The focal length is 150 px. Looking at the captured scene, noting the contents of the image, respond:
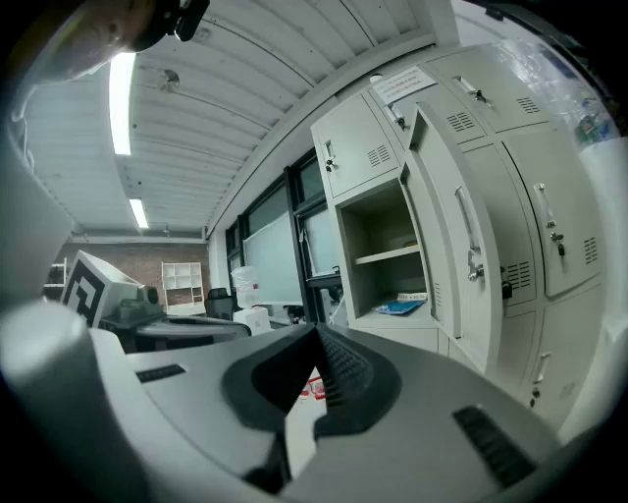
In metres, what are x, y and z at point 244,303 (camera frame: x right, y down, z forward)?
(-0.781, 0.560, 1.471)

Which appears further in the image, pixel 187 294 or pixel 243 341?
pixel 187 294

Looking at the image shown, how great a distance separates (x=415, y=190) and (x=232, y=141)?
89.39 inches

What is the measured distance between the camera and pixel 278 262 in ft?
6.804

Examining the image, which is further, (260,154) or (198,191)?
(198,191)

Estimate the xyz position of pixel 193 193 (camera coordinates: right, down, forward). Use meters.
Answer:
(-2.341, -1.110, 2.242)

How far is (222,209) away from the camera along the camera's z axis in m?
2.742

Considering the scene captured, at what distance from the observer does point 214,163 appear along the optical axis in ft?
5.901

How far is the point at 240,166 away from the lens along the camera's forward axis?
2063 millimetres

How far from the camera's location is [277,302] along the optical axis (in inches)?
83.00

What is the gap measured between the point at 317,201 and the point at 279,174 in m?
1.011

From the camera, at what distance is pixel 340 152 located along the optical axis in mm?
527

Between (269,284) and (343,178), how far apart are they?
2.080 meters

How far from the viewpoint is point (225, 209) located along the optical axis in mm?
2685

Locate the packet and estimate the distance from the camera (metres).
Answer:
[404,307], 0.439 metres

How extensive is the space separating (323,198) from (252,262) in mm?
1849

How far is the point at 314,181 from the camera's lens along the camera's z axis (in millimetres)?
1759

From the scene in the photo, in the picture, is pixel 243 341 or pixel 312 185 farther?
pixel 312 185
